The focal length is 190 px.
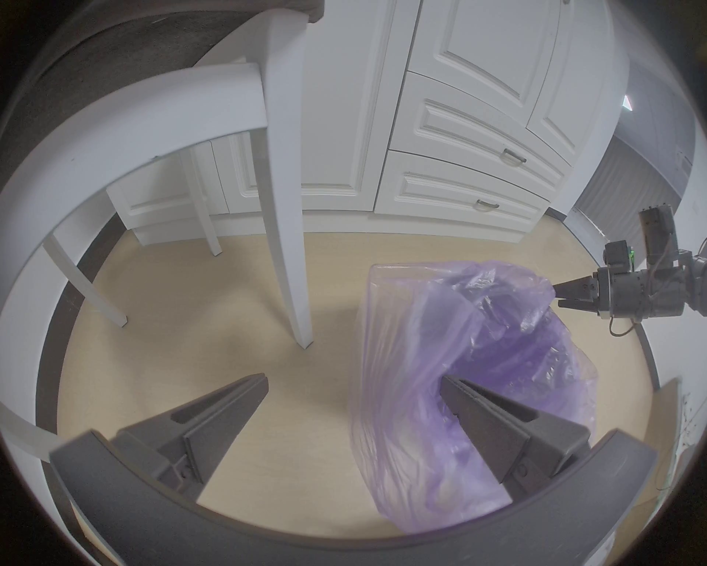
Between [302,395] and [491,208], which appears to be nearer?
[302,395]

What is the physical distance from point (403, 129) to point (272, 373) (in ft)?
1.884

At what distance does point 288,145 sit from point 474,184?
1.959 feet

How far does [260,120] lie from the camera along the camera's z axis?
77 millimetres

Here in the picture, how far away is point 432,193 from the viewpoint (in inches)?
19.61

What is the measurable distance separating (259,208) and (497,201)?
0.761m

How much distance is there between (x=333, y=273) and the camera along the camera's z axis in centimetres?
47.9

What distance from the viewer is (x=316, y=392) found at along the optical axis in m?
0.306

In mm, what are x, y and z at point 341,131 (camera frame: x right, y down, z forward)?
(-25, -327, 344)

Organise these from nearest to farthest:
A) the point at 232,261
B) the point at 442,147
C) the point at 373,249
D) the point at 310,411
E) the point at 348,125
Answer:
1. the point at 310,411
2. the point at 348,125
3. the point at 442,147
4. the point at 232,261
5. the point at 373,249

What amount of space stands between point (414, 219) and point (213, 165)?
0.580 metres

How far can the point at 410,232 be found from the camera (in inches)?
24.62

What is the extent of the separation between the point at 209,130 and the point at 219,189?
44.7cm

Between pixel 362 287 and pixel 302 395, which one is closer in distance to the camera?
pixel 302 395

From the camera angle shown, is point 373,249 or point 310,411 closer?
point 310,411

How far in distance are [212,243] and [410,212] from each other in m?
0.567

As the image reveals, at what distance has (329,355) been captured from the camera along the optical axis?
353mm

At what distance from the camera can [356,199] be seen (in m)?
0.489

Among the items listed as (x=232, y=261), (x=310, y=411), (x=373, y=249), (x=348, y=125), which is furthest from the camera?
(x=373, y=249)

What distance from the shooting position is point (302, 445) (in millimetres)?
247

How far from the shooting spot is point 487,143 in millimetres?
374

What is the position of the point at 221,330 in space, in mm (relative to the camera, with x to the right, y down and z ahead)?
(-275, 98, 345)

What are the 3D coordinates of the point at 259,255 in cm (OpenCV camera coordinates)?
(-25.4, -7.6, 48.3)
